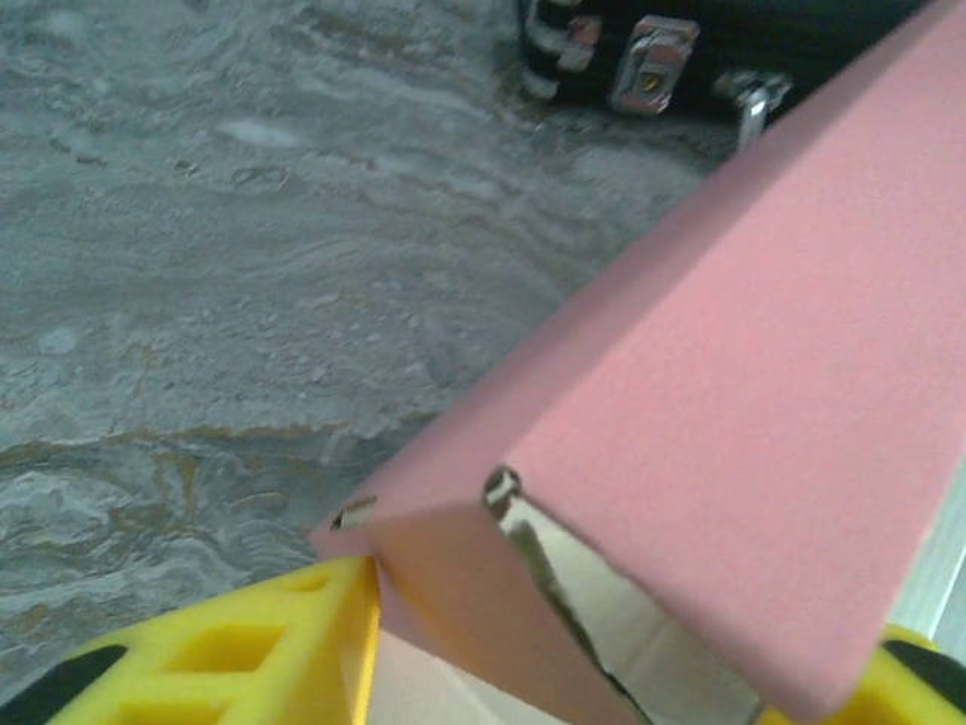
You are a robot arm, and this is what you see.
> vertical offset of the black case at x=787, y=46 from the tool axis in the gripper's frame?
up 8.6 centimeters
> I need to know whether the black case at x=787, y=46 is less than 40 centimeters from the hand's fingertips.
yes
